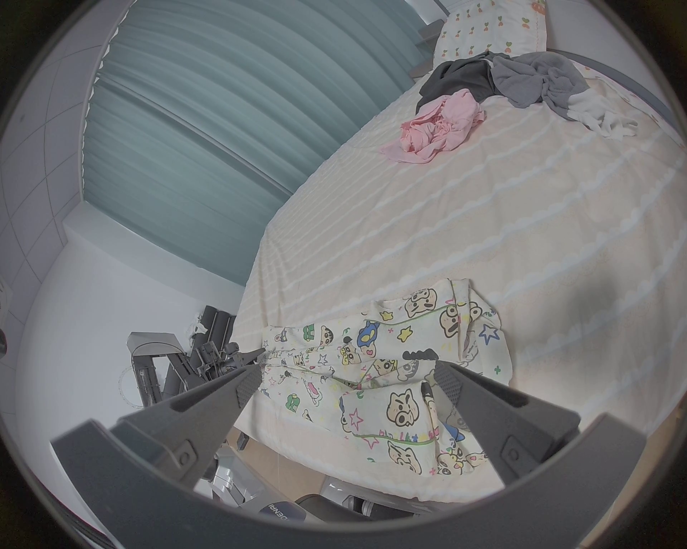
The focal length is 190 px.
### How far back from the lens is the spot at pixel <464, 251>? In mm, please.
241 millimeters from the camera.

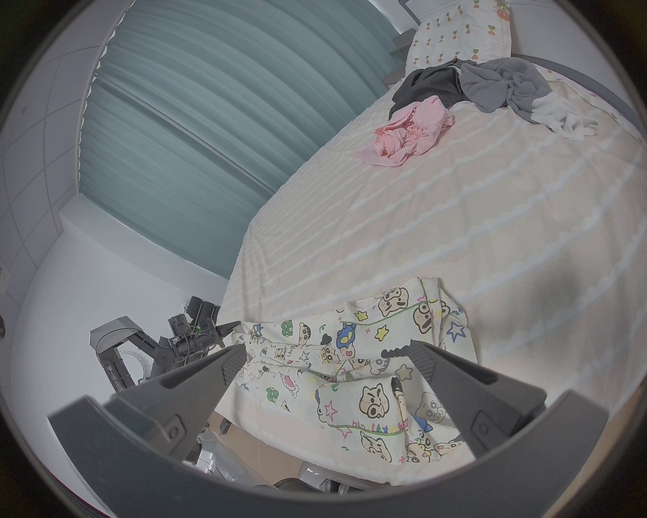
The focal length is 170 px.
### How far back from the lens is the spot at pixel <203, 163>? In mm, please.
1247 millimeters from the camera.

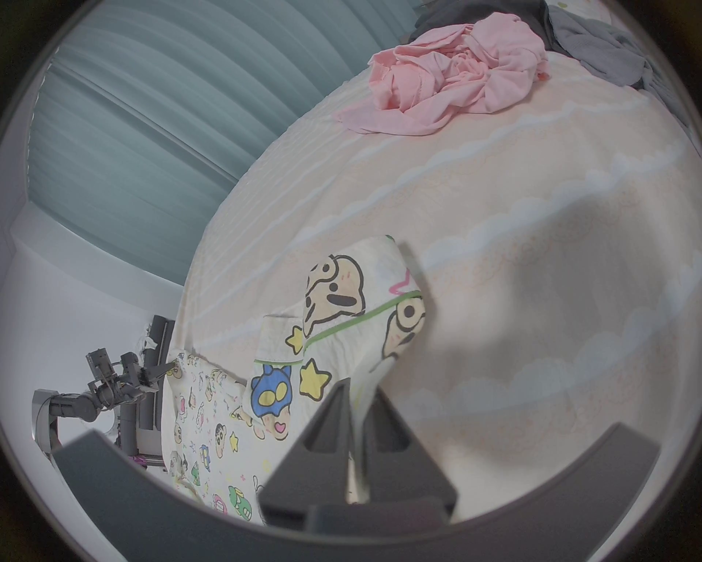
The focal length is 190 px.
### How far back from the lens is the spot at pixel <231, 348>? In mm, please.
213 millimeters from the camera.

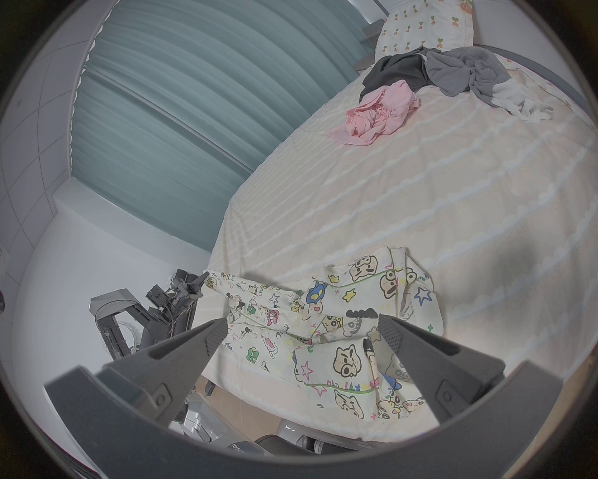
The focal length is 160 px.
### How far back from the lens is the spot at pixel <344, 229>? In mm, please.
331 millimeters from the camera.

